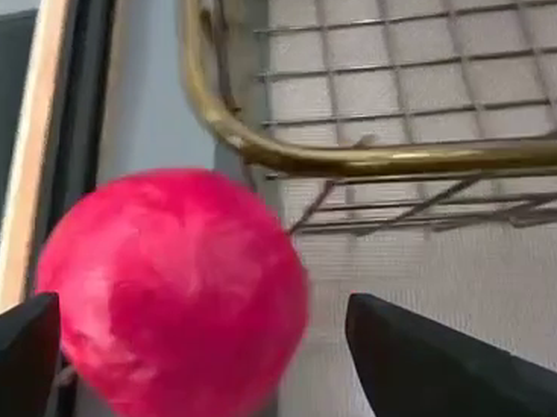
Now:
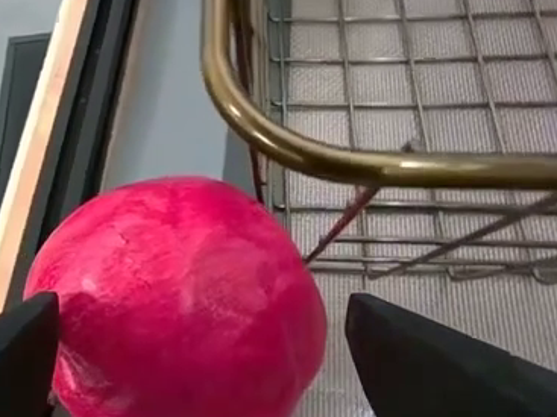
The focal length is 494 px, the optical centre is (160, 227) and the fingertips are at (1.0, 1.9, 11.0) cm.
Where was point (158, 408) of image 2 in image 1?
[174, 378]
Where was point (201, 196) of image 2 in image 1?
[196, 186]
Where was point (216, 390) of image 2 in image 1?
[225, 356]
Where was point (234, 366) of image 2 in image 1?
[238, 334]
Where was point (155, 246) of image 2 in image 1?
[156, 236]
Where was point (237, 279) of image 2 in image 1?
[236, 258]
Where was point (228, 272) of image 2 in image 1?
[227, 252]
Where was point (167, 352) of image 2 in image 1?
[179, 327]
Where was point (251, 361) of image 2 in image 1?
[252, 329]
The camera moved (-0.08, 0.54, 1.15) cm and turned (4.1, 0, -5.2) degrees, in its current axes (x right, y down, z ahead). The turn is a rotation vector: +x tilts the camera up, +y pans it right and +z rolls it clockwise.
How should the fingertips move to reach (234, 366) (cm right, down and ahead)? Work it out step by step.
Same point in image 1: (238, 334)
Lens distortion: small, but the shift is too small to rely on once the turn is undone
Depth ≈ 10.3 cm
Right of the camera = (x - centre x) * depth / focal length = (234 - 160) * 10.3 / 494 = 1.5 cm
Down from the camera = (y - centre y) * depth / focal length = (366 - 227) * 10.3 / 494 = 2.9 cm
Offset = (right, down, depth) - fingertips = (1.5, 2.9, 10.3) - (1.0, 1.9, 11.0) = (0.5, 1.0, -0.7) cm
Would the fingertips close on that exact spot? yes
